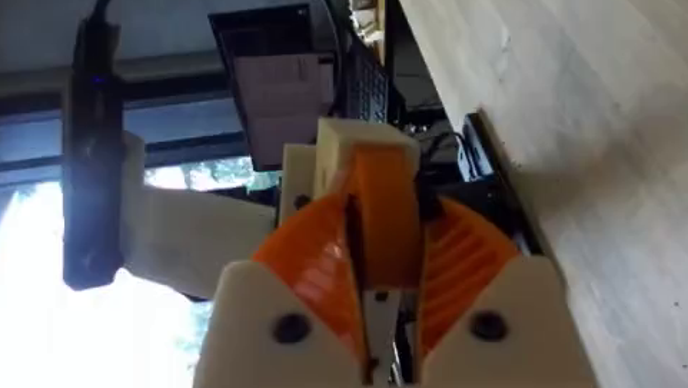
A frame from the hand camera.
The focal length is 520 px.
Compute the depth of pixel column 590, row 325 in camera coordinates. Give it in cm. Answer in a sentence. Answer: I'd say 33.9 centimeters.
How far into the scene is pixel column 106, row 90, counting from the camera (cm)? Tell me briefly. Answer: Maybe 29.2 centimeters.
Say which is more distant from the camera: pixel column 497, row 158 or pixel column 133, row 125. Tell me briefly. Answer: Probably pixel column 133, row 125.
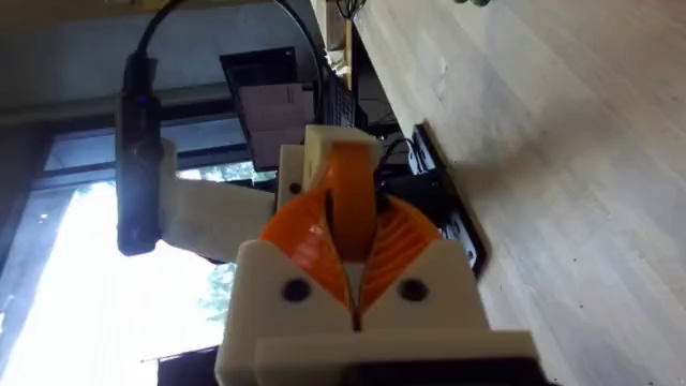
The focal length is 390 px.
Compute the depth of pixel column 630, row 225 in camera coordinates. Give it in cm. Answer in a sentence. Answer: I'd say 21.5 centimeters.
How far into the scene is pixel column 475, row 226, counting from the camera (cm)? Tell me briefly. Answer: Maybe 40.5 centimeters.
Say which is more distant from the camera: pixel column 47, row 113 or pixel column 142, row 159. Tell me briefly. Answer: Probably pixel column 47, row 113.
